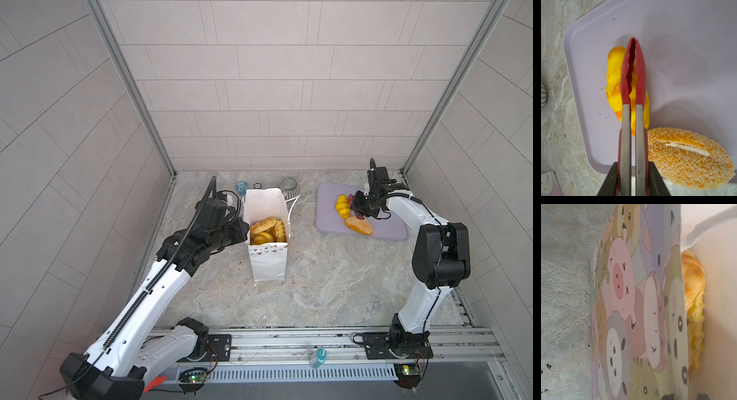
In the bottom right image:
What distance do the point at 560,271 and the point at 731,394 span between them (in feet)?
0.84

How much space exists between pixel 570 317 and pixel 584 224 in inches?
4.77

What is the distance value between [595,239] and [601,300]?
13.3 centimetres

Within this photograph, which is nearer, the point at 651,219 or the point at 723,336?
the point at 651,219

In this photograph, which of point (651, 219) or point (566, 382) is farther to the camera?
point (566, 382)

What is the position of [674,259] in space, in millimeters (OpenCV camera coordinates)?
(16, -17, 97)

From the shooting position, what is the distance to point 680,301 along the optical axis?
0.290 ft

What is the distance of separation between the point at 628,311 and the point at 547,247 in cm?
19.7

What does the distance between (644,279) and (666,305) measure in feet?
0.15

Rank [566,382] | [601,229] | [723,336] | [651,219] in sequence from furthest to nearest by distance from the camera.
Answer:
[601,229] > [566,382] > [723,336] > [651,219]

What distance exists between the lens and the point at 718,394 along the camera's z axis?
0.26 meters

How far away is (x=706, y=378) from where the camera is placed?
0.28 metres

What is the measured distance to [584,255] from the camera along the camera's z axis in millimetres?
335

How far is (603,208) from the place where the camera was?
35.0cm

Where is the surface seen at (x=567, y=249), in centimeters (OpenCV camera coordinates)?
(-9.2, -6.7, 32.8)

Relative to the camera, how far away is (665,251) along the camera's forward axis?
0.11m

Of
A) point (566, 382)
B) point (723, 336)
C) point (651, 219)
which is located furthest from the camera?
point (566, 382)

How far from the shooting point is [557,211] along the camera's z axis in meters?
0.33

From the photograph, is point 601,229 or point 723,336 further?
point 601,229

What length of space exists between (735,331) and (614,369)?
13.6cm

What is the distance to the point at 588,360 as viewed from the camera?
1.069 feet

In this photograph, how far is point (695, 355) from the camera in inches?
11.46

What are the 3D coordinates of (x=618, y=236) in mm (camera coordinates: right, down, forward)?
(-15, -50, 186)
